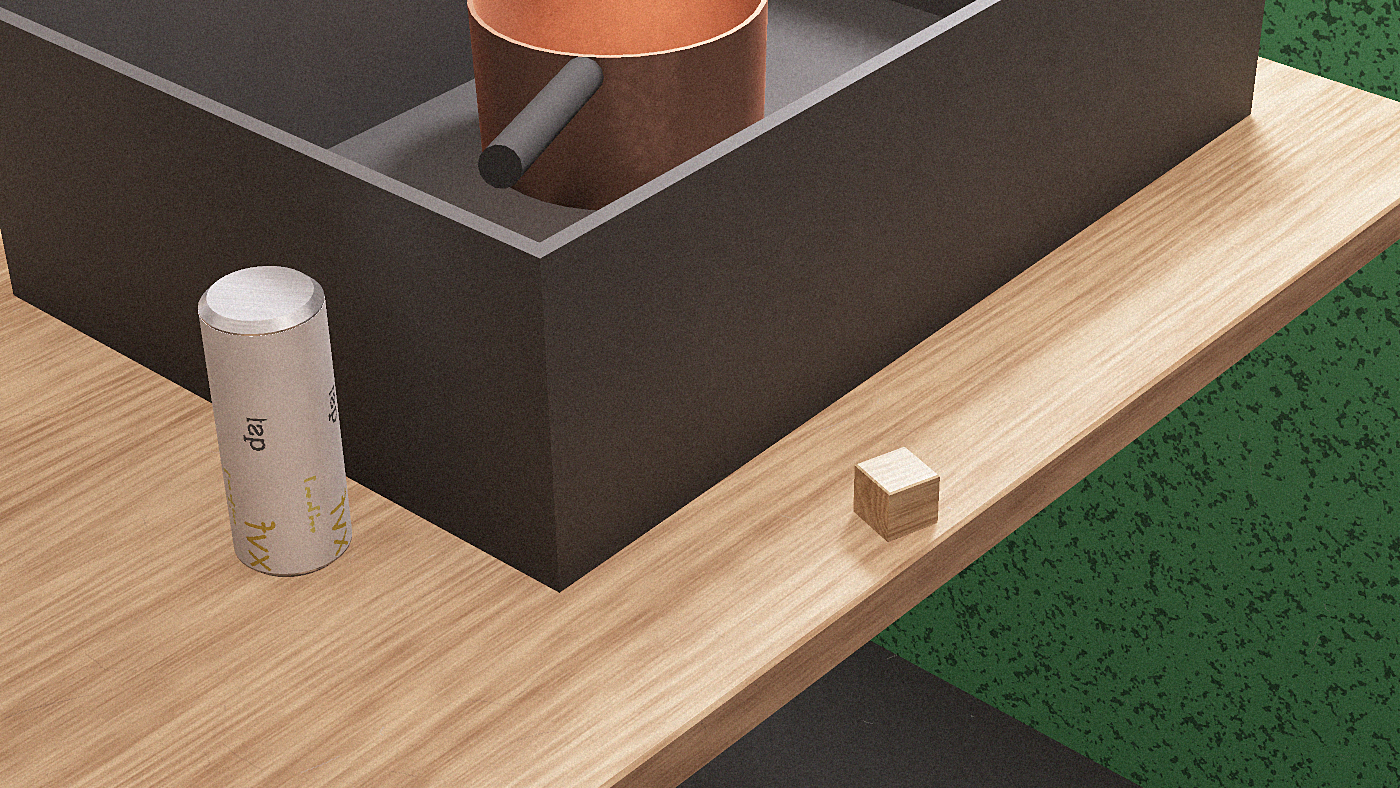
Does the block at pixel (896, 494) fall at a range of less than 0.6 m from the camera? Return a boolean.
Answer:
false
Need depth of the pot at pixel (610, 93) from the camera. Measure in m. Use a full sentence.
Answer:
Looking through the camera, the pot at pixel (610, 93) is about 1.29 m away.
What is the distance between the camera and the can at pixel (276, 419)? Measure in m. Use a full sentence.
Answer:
The distance between the camera and the can at pixel (276, 419) comes out to 1.02 m.
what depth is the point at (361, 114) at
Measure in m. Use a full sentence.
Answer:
The range from the camera to the point at (361, 114) is 1.41 m.
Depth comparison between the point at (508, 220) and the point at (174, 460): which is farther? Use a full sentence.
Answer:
Depth comparison of the point at (508, 220) and the point at (174, 460): the farther is the point at (508, 220).
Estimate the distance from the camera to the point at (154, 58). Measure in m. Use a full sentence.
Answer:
From where the picture was taken, the point at (154, 58) is about 1.28 m away.
